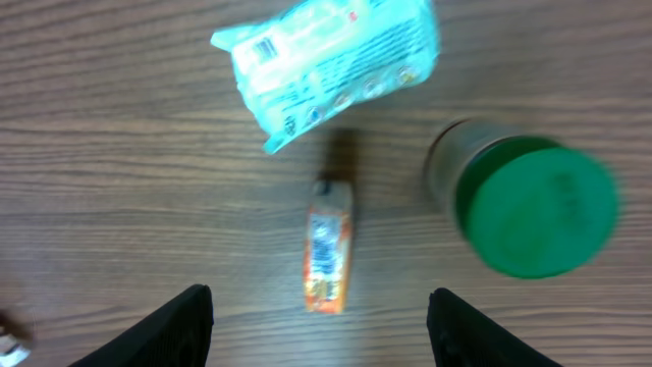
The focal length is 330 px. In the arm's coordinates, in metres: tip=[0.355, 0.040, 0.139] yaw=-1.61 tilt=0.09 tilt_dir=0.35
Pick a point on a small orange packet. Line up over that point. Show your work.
Small orange packet: pixel (329, 233)
Going straight down, the gripper lands at: (331, 161)
Offset right in the picture ≈ 0.000 m
Offset up in the picture ≈ -0.027 m
Picture right, in the arm's axes = (cos(yaw), sin(yaw)) = (cos(-1.61), sin(-1.61)) = (-0.039, -0.999)
Picture up, in the arm's axes = (-sin(yaw), cos(yaw)) = (0.999, -0.039)
Move = offset right × picture right + offset up × picture up = 0.000 × (-0.039, -0.999) + (-0.027) × (0.999, -0.039) = (-0.027, 0.001) m
Target = tip + move = (0.355, 0.040) + (-0.027, 0.001) = (0.328, 0.041) m
Length of the move = √((-0.027)² + 0.001²) = 0.027 m
Lined up before moving (within 0.02 m)? 0.027 ≥ 0.02, so no
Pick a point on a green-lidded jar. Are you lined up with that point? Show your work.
Green-lidded jar: pixel (524, 192)
Going straight down, the gripper lands at: (331, 161)
Offset right in the picture ≈ 0.085 m
Offset up in the picture ≈ 0.012 m, after correcting for the viewing angle (in raw pixels, the point is below the landing spot)
Picture right, in the arm's axes = (cos(yaw), sin(yaw)) = (cos(-1.61), sin(-1.61)) = (-0.039, -0.999)
Picture up, in the arm's axes = (-sin(yaw), cos(yaw)) = (0.999, -0.039)
Move = offset right × picture right + offset up × picture up = 0.085 × (-0.039, -0.999) + 0.012 × (0.999, -0.039) = (0.009, -0.085) m
Target = tip + move = (0.355, 0.040) + (0.009, -0.085) = (0.364, -0.045) m
Length of the move = √(0.009² + (-0.085)²) = 0.085 m
Lined up (within 0.02 m)? 0.085 ≥ 0.02, so no
